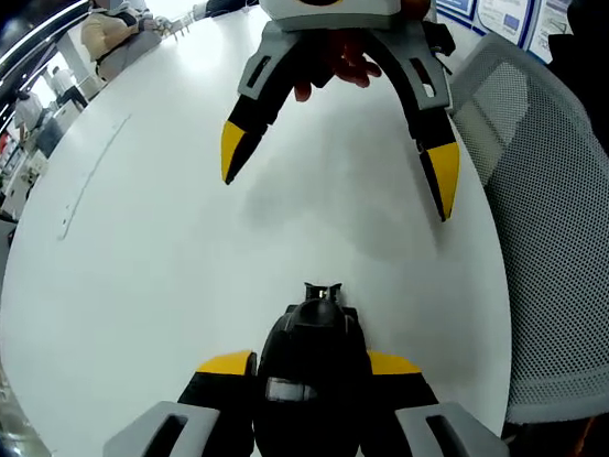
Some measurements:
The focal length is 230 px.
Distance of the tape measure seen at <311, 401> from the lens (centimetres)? Around 6.5 cm.
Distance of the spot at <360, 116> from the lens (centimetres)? Around 25.6 cm.
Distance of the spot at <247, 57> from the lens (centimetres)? Around 39.9 cm.
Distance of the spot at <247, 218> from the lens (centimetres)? Around 20.1 cm.
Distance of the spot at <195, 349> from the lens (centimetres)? Around 15.1 cm.
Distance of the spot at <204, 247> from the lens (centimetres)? Around 19.2 cm.
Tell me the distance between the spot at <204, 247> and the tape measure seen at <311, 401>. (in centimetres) Around 16.3 cm.
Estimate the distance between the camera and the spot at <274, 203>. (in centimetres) Around 20.6 cm.
